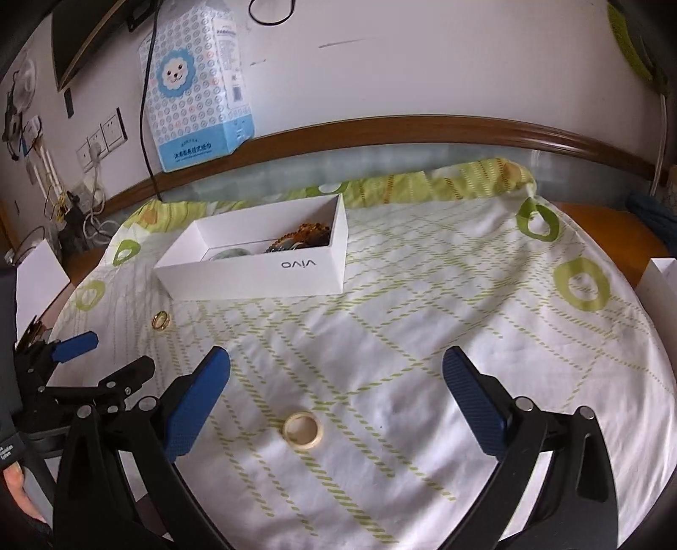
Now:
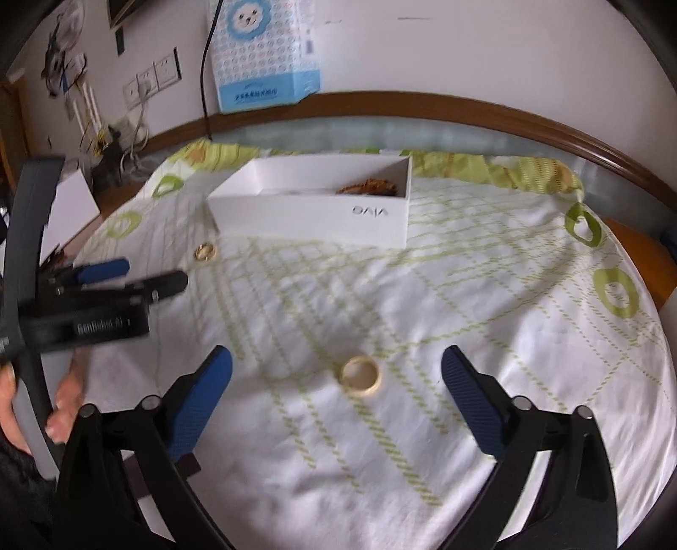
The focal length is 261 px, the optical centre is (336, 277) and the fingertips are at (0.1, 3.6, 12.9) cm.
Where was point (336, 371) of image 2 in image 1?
[280, 428]
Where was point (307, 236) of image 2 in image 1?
[249, 294]
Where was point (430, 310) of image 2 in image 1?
[369, 354]
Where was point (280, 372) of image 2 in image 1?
[233, 433]
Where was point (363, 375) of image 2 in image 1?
[304, 430]
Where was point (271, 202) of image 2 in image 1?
[211, 267]
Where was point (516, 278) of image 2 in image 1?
[462, 301]
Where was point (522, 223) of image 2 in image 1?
[469, 236]
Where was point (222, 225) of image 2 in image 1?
[173, 292]
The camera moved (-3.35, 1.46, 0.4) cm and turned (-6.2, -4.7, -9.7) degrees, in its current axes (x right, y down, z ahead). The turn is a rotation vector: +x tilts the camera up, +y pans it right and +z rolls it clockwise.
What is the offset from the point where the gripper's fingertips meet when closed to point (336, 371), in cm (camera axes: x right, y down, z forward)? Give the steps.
Match in image 1: (280, 428)
Lens distortion: too large to triangulate
Estimated depth ≈ 13.6 cm
Right of the camera ≈ 0.0 cm
Down from the camera ≈ 5.1 cm
From the fingertips = (right, down, depth) − fingertips = (0.0, 5.1, 13.6) − (0.1, 3.6, 12.9) = (-0.1, 1.5, 0.7) cm
Between the fingers? maybe
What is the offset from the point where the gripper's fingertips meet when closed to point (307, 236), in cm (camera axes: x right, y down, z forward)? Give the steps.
Match in image 1: (249, 294)
Lens distortion: too large to triangulate
Estimated depth ≈ 22.1 cm
Right of the camera = (x − centre x) × depth ÷ focal length = (307 − 336) × 22.1 ÷ 261 = -2.5 cm
Down from the camera = (y − centre y) × depth ÷ focal length = (236 − 277) × 22.1 ÷ 261 = -3.5 cm
From the fingertips = (right, down, depth) − fingertips = (-2.5, -3.5, 22.1) − (0.1, 3.6, 12.9) = (-2.6, -7.1, 9.2) cm
Between the fingers? no
